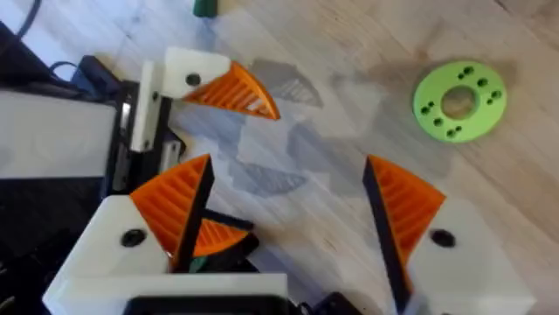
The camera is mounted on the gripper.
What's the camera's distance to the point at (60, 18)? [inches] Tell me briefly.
Roughly 18.4 inches from the viewpoint.
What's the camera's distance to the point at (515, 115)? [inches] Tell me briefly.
Roughly 13.6 inches from the viewpoint.
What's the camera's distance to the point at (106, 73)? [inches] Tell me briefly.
Roughly 18.0 inches from the viewpoint.
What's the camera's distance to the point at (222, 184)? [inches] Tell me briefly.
Roughly 18.1 inches from the viewpoint.
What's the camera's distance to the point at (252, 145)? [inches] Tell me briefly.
Roughly 17.1 inches from the viewpoint.
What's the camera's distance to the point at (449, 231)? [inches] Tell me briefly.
Roughly 4.1 inches from the viewpoint.
